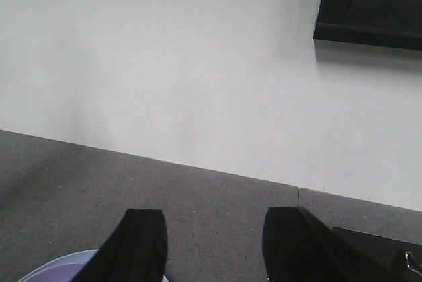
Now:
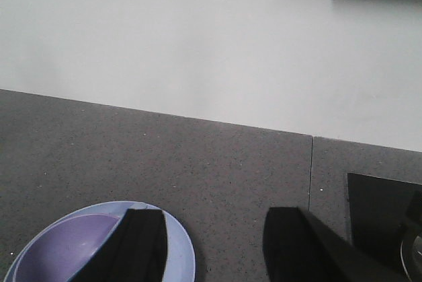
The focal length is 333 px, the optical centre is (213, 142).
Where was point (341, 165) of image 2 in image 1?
[326, 218]
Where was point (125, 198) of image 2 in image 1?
hidden
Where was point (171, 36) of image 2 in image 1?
[165, 87]
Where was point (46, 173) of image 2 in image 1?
[30, 216]
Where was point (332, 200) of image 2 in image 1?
hidden
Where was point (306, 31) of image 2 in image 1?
[292, 89]
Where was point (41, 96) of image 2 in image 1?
[33, 137]
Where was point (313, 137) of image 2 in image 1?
[299, 189]
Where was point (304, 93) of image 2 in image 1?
[291, 145]
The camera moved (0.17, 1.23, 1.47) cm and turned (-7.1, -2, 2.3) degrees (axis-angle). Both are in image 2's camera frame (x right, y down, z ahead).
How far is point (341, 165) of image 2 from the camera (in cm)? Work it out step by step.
In image 1: (326, 218)
Lens distortion: small
Corrected for the turn = (326, 218) rotated by (7.1, 2, -2.3) degrees = (339, 171)
Disparity in y = 171 - 165 = 6 px, too small to triangulate
Estimated depth: about 61.1 cm
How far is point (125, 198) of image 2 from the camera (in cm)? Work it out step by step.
In image 1: hidden, so can't triangulate
Estimated depth: about 54.6 cm
